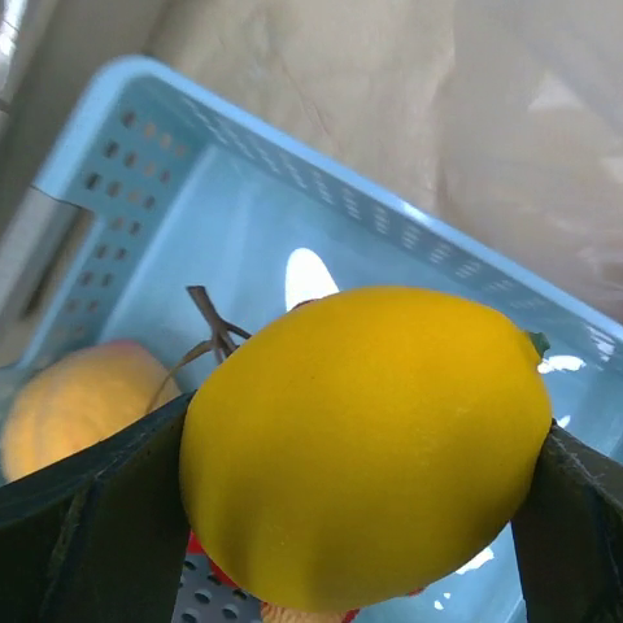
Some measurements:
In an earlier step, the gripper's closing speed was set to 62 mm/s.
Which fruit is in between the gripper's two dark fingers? Lemon
How much reach is still needed along the approach axis to get level with the blue basket @ x=373, y=208 in millimeters? 105 millimetres.
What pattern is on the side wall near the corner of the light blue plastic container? Rows of small holes
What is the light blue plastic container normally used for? It is normally used for holding and carrying things.
How much reach is still needed along the approach axis to get level with the peach @ x=73, y=401 in millimeters? 47 millimetres.
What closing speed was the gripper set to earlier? The gripper's closing speed was set to 62 mm/s.
